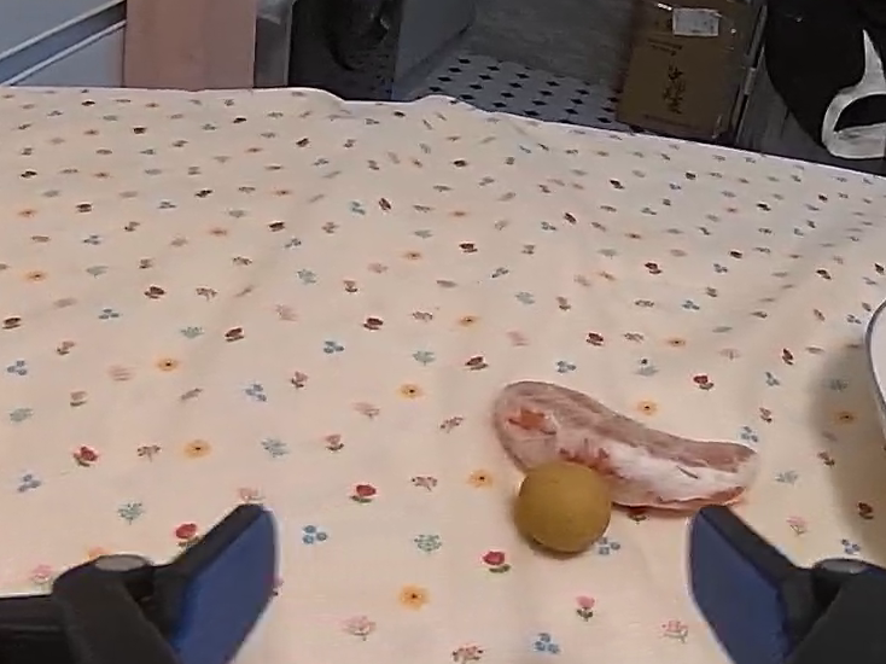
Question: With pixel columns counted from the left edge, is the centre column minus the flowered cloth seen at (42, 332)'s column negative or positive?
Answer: Positive

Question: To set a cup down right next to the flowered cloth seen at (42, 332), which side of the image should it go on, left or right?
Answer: Left

